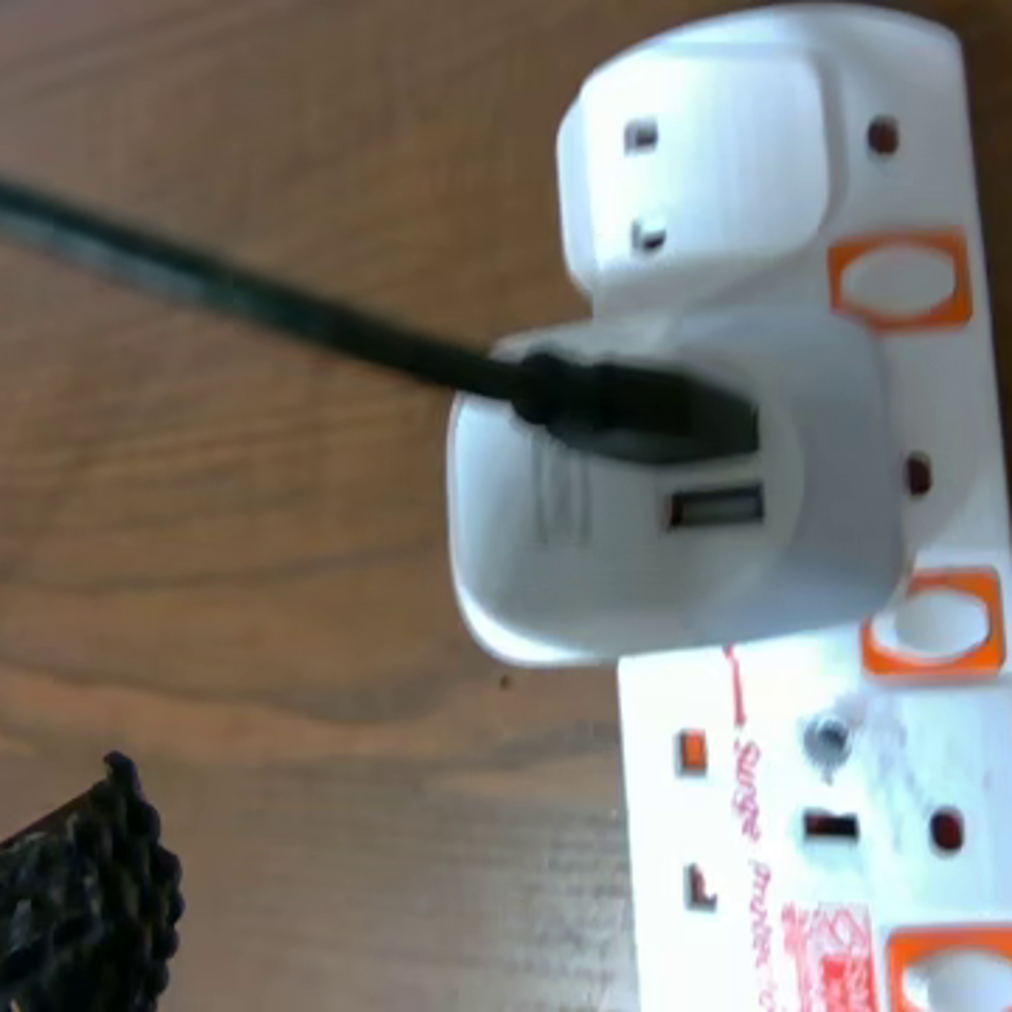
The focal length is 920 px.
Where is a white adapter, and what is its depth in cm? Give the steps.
Pixel: (622, 560)
Edge pixels: (450, 510), (896, 450)
Apparent size = √((896 - 450)² + (510 - 450)²) = 450 px
Physical size ≈ 6.5 cm
Depth = focal length · physical size / apparent size = 920 · 6.5 / 450 = 13.3 cm
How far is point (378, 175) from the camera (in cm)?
21.9
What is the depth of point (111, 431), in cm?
25.5
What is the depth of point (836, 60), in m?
0.15
